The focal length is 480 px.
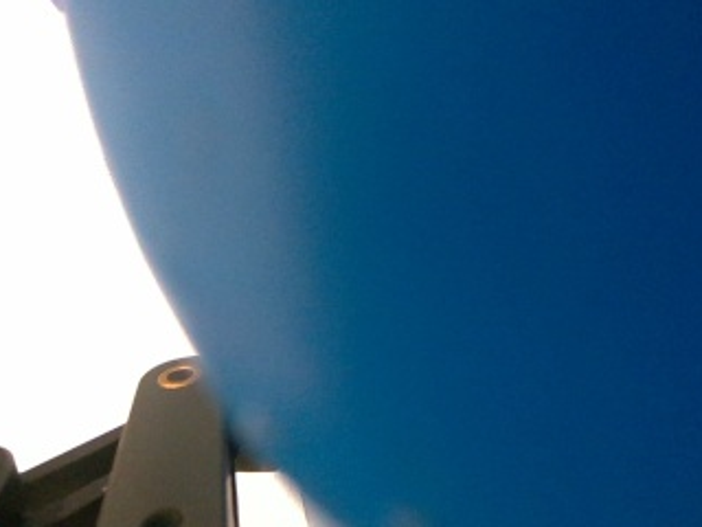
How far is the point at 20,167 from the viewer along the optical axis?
25.6 cm

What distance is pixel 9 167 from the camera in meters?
0.256

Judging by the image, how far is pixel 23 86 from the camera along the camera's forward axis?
0.302 m

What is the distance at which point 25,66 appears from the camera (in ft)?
1.041

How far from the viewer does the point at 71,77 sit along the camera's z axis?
31.0cm
